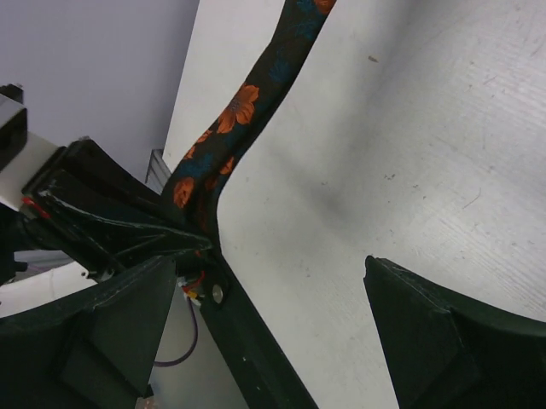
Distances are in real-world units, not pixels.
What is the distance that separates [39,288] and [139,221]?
0.331 m

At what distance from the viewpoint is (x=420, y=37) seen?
0.911 feet

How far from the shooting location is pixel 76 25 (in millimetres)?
531

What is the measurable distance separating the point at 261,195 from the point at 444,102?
9.90 inches

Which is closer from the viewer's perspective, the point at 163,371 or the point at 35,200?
the point at 35,200

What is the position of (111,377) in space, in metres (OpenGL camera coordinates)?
(-0.042, -0.046, -0.087)

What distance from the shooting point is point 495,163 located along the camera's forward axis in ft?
0.784

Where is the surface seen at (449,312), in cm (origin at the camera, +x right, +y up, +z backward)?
(4.2, -2.6, -7.9)

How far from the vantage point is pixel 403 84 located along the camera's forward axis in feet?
0.954

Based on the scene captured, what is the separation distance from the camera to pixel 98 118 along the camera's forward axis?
2.102ft

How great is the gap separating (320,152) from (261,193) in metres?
0.116

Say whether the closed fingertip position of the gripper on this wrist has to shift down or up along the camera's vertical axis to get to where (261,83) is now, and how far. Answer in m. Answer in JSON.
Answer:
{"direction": "up", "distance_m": 0.102}

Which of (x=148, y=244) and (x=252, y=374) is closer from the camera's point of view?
(x=148, y=244)

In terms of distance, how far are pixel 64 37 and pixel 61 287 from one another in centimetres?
39.3

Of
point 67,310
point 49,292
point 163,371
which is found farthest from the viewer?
point 163,371

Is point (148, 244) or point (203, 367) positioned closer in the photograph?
point (148, 244)

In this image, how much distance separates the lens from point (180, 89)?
0.636 metres

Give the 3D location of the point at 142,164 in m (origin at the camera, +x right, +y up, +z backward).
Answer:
(-0.290, 0.088, -0.753)

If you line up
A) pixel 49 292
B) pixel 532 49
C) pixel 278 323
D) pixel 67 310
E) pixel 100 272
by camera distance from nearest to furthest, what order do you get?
pixel 67 310 → pixel 532 49 → pixel 100 272 → pixel 278 323 → pixel 49 292

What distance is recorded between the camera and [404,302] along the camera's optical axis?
4.05 inches

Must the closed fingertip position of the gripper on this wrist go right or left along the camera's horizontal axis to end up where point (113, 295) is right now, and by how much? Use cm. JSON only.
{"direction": "left", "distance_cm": 4.0}

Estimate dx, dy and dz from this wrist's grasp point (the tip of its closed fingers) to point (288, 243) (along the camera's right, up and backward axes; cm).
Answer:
(2.5, -3.1, -26.6)

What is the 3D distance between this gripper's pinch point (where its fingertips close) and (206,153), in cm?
12.1

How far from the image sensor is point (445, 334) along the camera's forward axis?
79mm

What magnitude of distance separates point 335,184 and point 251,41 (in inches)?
9.73

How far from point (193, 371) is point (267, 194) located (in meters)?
0.365

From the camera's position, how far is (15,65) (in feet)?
1.715
